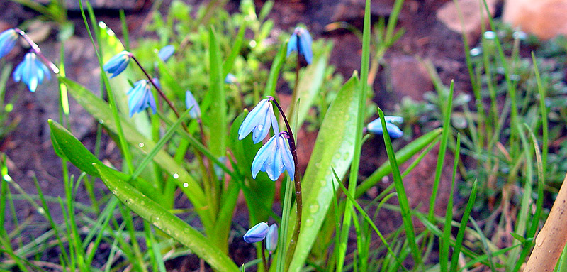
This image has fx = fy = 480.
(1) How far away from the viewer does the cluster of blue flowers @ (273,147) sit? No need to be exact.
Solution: roughly 19 centimetres
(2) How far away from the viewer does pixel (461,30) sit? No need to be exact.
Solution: roughly 49 centimetres
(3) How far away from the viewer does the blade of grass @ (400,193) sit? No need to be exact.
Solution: roughly 22 centimetres
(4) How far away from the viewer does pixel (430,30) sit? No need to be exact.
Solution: roughly 51 centimetres
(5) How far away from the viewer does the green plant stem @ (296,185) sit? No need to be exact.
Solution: roughly 21 centimetres
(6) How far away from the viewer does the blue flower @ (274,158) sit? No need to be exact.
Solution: roughly 19 centimetres
